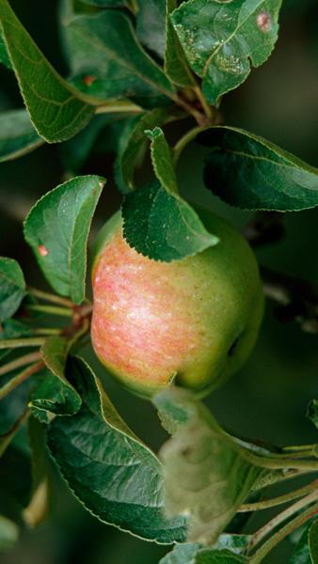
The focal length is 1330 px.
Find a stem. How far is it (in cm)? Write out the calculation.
Position in the image: (52, 310)
Edges: (27, 306), (72, 313)
Size in the image = √((72 − 27)² + (313 − 306)²) = 46 px
Actual size ≈ 1.9 cm
Distance from the camera = focal length × actual size ÷ size in the image = 1330 × 1.9 ÷ 46 = 54.9 cm
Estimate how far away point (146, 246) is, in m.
0.475
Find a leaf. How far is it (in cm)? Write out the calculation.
Position in the image: (110, 463)
Edges: (69, 366), (163, 542)
Size in the image = √((163 − 69)² + (542 − 366)²) = 200 px
Actual size ≈ 7.6 cm
Distance from the camera = focal length × actual size ÷ size in the image = 1330 × 7.6 ÷ 200 = 50.5 cm
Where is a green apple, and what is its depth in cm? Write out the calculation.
Position in the image: (174, 310)
Edges: (91, 323), (262, 301)
Size in the image = √((262 − 91)² + (323 − 301)²) = 172 px
Actual size ≈ 6.4 cm
Distance from the camera = focal length × actual size ÷ size in the image = 1330 × 6.4 ÷ 172 = 49.5 cm
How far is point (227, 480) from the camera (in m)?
0.442
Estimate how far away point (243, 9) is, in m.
0.480
